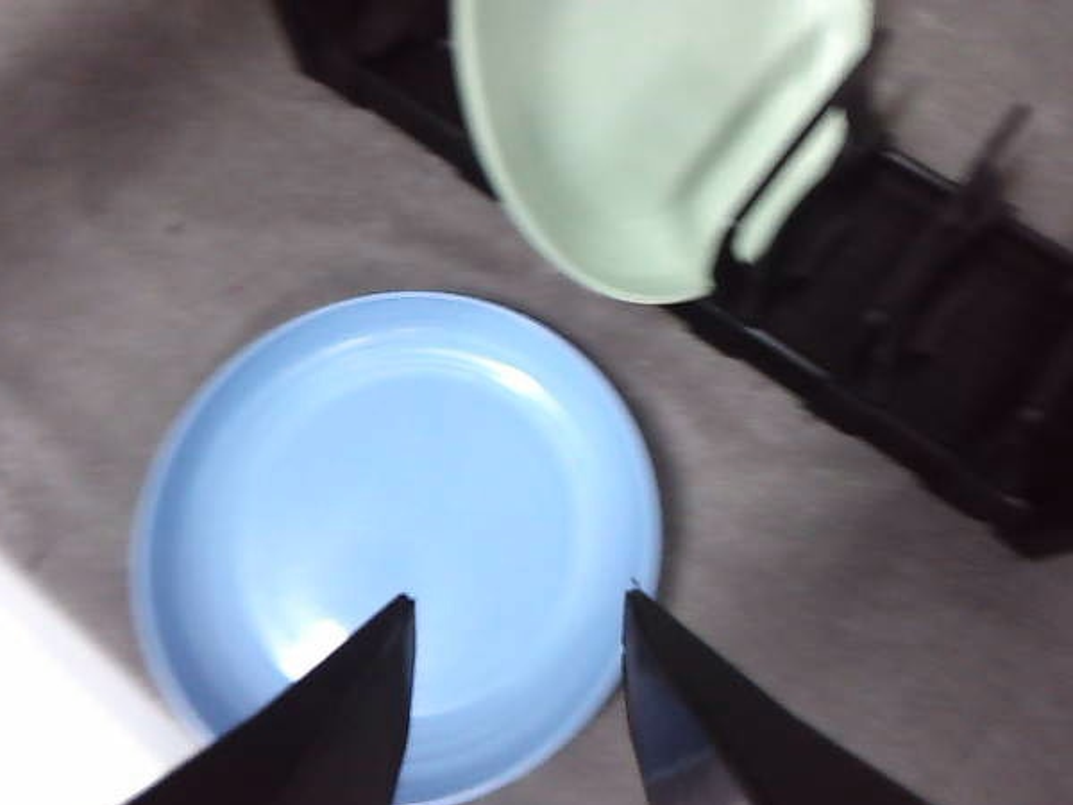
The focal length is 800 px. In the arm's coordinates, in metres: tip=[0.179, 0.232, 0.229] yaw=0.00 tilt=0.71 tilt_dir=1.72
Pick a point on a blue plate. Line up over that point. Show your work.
Blue plate: at (399, 537)
Going straight down, the gripper lands at: (576, 672)
Error right in the image ≈ -0.072 m
Error up in the image ≈ 0.052 m
Image right, in the arm's axes = (cos(yaw), sin(yaw)) = (cos(0.00), sin(0.00)) = (1.000, 0.000)
Image up, in the arm's axes = (-sin(yaw), cos(yaw)) = (0.000, 1.000)
Move = error right × image right + error up × image up = -0.072 × (1.000, 0.000) + 0.052 × (0.000, 1.000) = (-0.072, 0.052) m
Goal = tip + move = (0.179, 0.232) + (-0.072, 0.052) = (0.107, 0.284) m
Distance to move = √((-0.072)² + 0.052²) = 0.089 m
Already lined up (within 0.02 m)? 0.089 ≥ 0.02, so no
